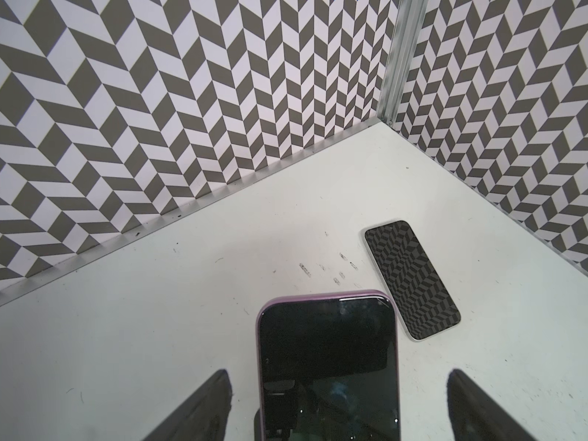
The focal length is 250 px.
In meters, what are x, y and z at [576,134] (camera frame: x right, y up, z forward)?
(0.377, 0.110, 0.287)

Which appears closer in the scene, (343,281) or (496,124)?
(343,281)

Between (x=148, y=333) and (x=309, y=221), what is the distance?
22.5 centimetres

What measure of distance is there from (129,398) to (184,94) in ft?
0.98

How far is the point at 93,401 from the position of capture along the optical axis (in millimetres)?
249

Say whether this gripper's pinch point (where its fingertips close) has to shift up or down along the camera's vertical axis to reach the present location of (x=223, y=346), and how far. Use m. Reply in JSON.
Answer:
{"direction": "down", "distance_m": 0.071}

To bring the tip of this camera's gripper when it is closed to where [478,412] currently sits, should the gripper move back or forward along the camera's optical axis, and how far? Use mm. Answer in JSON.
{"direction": "back", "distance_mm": 32}

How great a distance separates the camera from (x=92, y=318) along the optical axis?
0.30 meters

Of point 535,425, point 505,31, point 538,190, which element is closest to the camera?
point 535,425

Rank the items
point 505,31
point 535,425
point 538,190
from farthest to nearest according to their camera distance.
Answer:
point 538,190 → point 505,31 → point 535,425

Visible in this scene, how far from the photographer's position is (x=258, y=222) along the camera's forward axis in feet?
1.20

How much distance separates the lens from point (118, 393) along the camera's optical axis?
0.825 feet

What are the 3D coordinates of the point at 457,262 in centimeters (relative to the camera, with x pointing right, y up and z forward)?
(22.7, -5.4, 31.3)

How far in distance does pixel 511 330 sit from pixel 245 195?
39.4 centimetres

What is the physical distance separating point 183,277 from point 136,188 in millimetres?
125

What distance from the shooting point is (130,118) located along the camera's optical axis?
0.973 feet

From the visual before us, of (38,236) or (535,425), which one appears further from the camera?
(38,236)

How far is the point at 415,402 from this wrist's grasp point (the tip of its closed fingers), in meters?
0.21

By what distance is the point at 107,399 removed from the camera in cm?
24.9

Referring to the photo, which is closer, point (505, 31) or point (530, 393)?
point (530, 393)

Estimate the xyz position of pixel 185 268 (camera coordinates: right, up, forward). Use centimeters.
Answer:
(-13.3, -5.8, 32.8)

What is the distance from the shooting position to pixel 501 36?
0.32 metres

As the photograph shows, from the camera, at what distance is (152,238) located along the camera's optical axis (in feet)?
1.18

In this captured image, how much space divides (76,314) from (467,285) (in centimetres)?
46.4

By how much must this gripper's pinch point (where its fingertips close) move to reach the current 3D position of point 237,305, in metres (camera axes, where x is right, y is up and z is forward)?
(-0.077, -0.038, 0.202)

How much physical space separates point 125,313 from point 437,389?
1.135 feet

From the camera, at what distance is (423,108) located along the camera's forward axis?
0.47m
